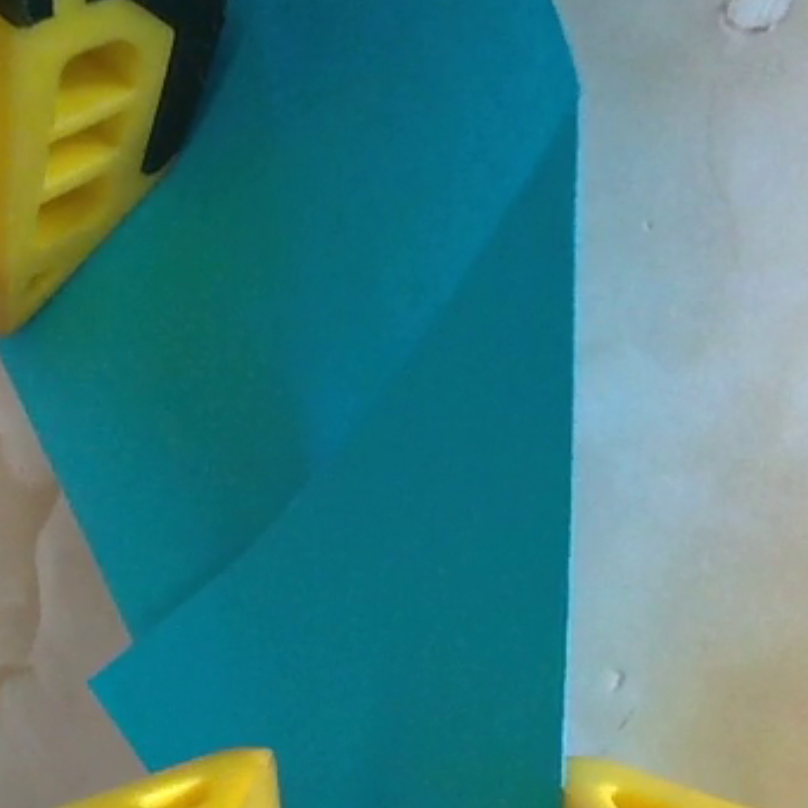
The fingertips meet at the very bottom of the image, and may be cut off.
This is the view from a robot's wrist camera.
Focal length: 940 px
- Is the partly teal paper sheet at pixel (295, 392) rightward of where the gripper currently is? Return a boolean.
- false
- How far ahead along the tool axis is the partly teal paper sheet from the TCP? In cm, please.
- about 3.6 centimeters
- Measure how far the partly teal paper sheet sits above or below the gripper's centerline in the wrist view. In cm, please.
- up by 3.0 centimeters
